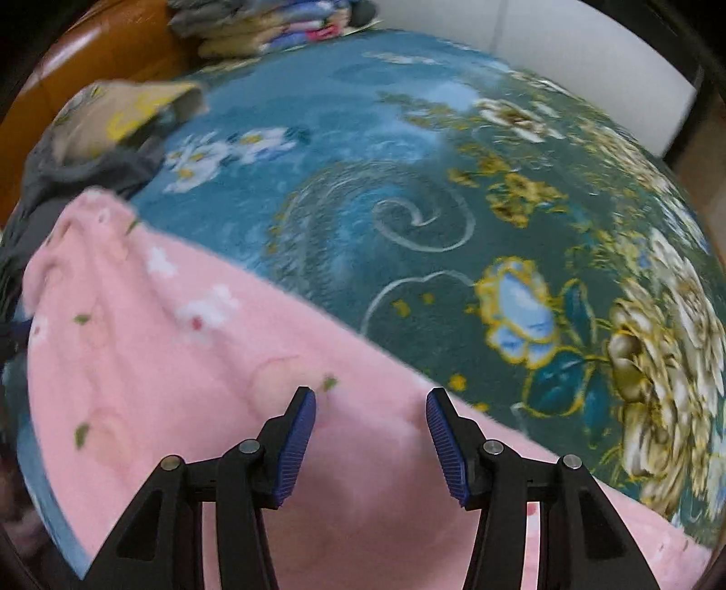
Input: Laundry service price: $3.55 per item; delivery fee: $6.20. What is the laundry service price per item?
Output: The laundry service costs $3.55 per item.
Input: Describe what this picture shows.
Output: A black two-fingered gripper is held over a soft pink printed cloth spread on a blue and dark green floral cover, with other fabrics piled in the background.
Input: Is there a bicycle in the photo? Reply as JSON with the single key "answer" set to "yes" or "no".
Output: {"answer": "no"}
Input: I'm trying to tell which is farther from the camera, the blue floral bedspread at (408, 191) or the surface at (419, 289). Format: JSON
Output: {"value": "blue floral bedspread at (408, 191)"}
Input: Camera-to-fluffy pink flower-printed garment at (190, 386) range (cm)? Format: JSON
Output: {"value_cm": 12.4}
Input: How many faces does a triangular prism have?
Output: Five faces
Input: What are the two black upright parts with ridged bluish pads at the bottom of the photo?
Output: Gripper fingers
